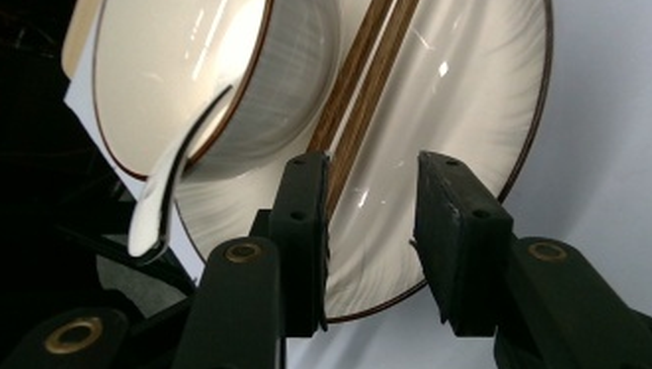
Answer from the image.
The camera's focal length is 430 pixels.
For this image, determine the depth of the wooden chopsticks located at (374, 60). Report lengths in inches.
6.1 in
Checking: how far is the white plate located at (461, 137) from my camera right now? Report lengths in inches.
5.8 in
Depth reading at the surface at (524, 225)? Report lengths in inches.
5.5 in
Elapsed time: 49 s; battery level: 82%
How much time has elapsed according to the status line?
49 s
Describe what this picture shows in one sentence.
A black two-fingered gripper is positioned over a white plate with a dark rim, which holds a pair of wooden chopsticks beside a white bowl with a spoon in it.
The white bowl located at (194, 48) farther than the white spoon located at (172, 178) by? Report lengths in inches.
2.9 in
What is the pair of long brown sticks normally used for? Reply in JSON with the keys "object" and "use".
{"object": "chopsticks", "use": "picking up and eating food"}
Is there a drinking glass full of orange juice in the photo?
No, there isn't.
